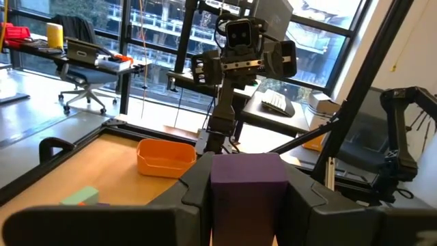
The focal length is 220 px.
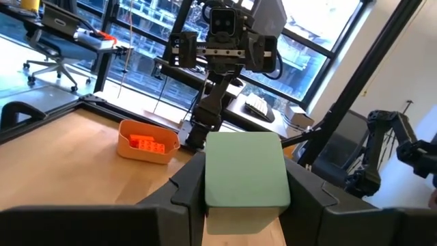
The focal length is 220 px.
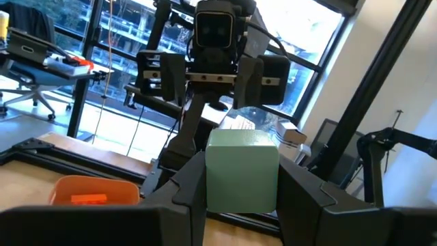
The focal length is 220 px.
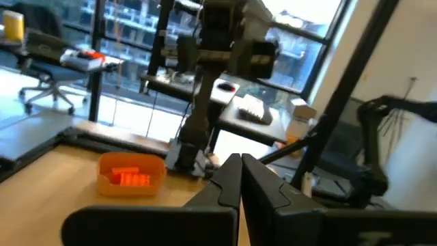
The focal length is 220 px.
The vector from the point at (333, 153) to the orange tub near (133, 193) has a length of 220 centimetres.
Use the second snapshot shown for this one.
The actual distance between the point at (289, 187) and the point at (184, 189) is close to 4 centimetres.
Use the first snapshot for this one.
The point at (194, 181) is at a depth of 7 centimetres.
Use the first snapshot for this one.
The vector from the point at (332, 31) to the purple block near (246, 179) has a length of 384 centimetres.
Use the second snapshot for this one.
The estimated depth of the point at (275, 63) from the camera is 40 centimetres.
